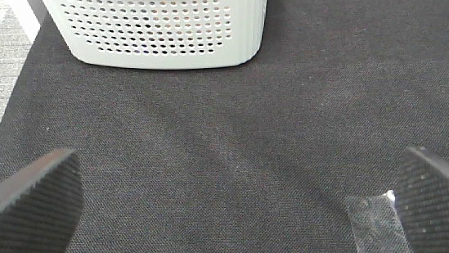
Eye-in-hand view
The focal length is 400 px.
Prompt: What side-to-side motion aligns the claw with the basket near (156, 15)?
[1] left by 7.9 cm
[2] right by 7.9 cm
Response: 1

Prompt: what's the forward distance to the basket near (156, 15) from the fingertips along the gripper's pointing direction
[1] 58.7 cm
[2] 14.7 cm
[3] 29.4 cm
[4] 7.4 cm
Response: 3

